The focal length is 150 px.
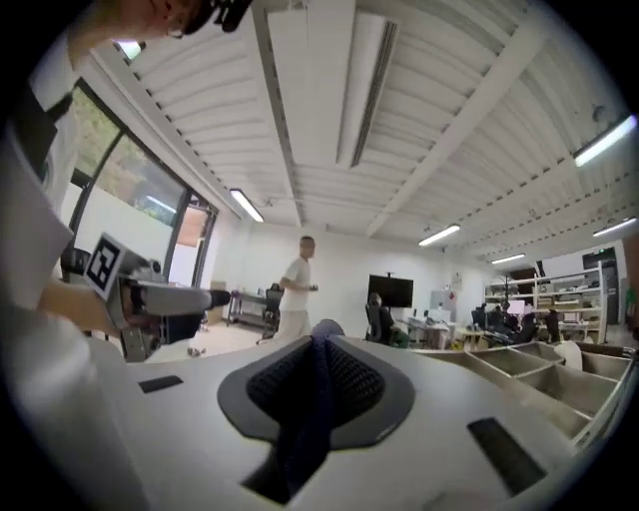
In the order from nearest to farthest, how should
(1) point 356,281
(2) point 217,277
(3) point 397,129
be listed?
1. (3) point 397,129
2. (2) point 217,277
3. (1) point 356,281

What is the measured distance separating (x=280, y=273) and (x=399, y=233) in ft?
10.87

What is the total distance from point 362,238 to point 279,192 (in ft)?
8.13

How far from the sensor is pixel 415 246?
4062 millimetres

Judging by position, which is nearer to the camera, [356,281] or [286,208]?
[286,208]

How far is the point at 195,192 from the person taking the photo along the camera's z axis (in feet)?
7.60

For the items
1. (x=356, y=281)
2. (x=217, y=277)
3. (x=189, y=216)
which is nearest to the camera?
(x=189, y=216)

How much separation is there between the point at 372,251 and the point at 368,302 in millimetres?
1599

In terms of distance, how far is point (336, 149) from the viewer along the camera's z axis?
4.298ft

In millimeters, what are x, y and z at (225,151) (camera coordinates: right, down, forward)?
(-1412, -1553, 1728)

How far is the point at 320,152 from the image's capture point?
137.8cm

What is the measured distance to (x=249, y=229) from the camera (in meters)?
3.82

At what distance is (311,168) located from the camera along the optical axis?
6.763ft

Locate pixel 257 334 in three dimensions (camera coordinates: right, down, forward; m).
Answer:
(-1.434, 1.766, 3.008)

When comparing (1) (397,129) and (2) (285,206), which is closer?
(1) (397,129)

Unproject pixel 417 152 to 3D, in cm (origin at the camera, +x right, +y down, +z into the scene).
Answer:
(118.5, -127.7, 143.5)

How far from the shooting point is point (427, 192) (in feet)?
6.80

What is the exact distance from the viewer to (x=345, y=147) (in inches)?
50.42

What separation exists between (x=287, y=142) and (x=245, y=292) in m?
3.32

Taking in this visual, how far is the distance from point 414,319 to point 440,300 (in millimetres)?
948

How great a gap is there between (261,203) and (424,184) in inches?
128.93

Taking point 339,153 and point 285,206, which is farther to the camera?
point 285,206

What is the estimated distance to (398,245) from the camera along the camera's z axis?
405.4 centimetres
